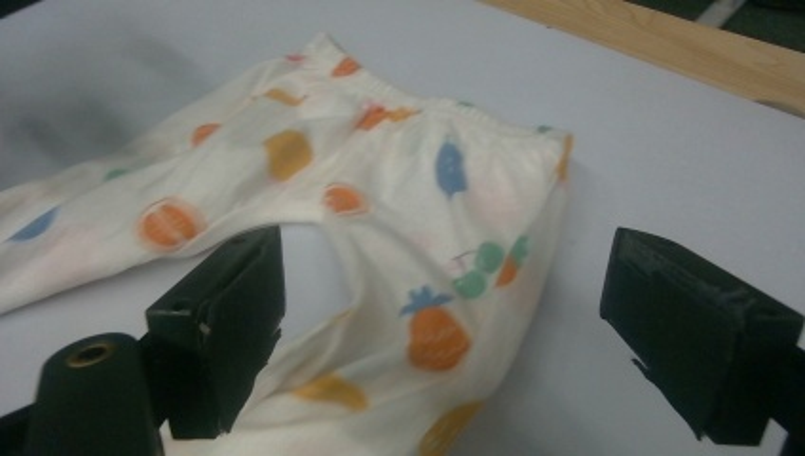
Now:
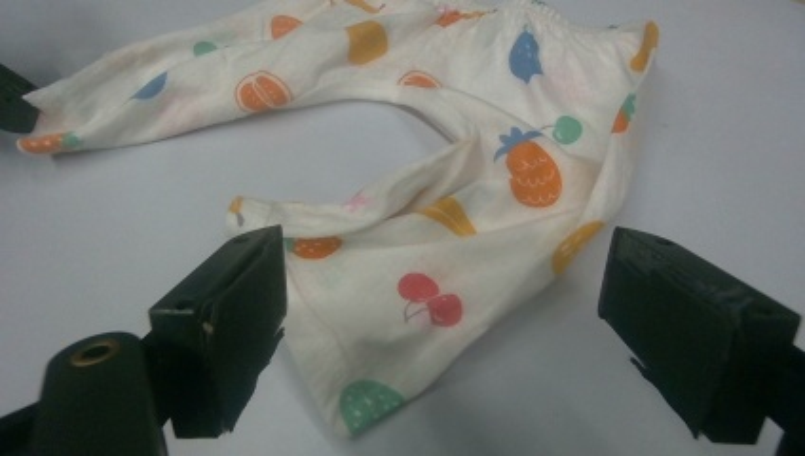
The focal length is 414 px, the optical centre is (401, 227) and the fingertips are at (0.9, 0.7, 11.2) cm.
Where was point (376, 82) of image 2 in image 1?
[298, 203]
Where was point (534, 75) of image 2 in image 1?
[456, 192]
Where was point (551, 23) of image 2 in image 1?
[477, 128]
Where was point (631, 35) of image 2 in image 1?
[556, 143]
